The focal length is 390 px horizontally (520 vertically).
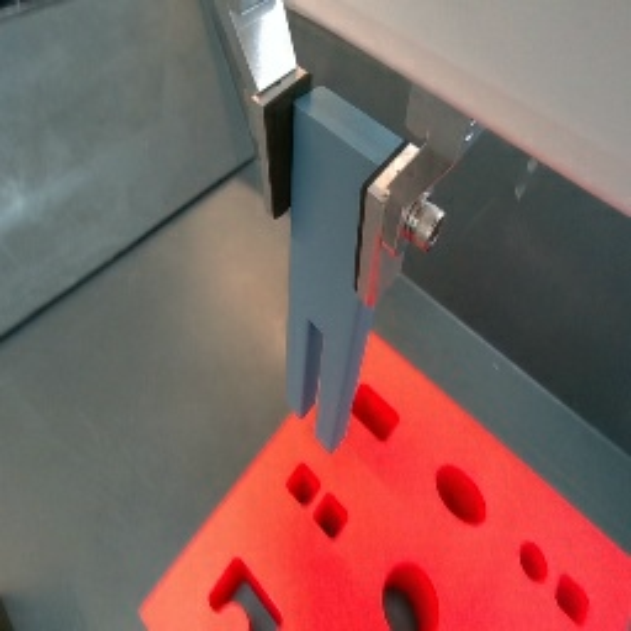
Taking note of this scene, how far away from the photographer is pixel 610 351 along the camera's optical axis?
33.0cm

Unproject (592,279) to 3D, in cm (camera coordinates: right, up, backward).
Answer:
(24.1, 2.3, -32.2)

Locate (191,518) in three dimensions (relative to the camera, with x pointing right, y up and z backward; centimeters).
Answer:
(-9.3, -12.1, -30.2)

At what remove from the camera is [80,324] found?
388 mm

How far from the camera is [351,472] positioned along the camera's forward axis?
27.5 centimetres

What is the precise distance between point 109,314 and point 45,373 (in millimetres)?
70

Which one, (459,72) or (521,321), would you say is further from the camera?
(521,321)

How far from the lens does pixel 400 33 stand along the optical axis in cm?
7.6

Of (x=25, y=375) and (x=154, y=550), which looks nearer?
(x=154, y=550)

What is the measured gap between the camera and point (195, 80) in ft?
1.624

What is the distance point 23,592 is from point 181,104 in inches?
16.08

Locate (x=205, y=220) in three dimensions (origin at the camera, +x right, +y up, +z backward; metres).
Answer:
(-0.126, 0.088, -0.473)

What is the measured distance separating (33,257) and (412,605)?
1.391 feet

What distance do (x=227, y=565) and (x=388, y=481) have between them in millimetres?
116

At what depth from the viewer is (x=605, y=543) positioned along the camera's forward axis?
259 mm

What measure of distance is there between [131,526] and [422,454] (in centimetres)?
22.7

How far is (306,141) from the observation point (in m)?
0.133

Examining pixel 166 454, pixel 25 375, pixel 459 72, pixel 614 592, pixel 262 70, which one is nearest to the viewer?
pixel 459 72

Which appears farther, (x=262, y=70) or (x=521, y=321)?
(x=521, y=321)

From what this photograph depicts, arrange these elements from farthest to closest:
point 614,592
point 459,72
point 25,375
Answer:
point 25,375, point 614,592, point 459,72

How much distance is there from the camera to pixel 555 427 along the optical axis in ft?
1.173

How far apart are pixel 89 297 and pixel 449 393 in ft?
1.235

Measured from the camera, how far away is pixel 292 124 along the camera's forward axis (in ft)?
0.443
